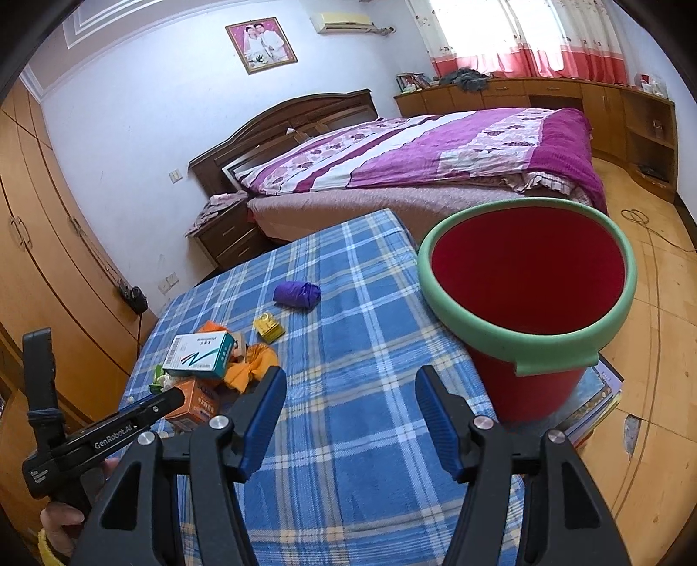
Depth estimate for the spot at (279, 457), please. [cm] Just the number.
19
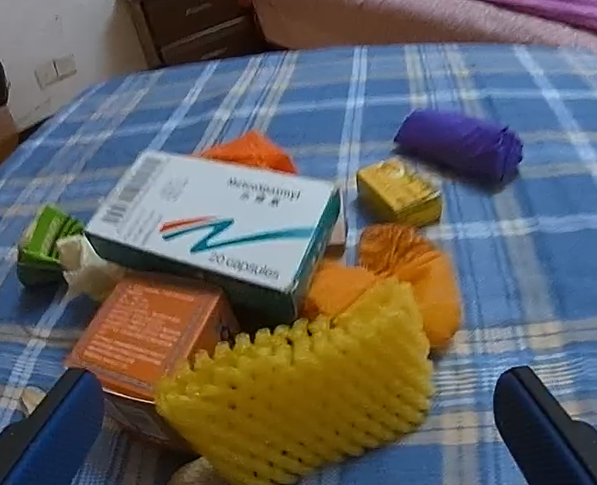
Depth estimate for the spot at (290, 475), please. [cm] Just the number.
14
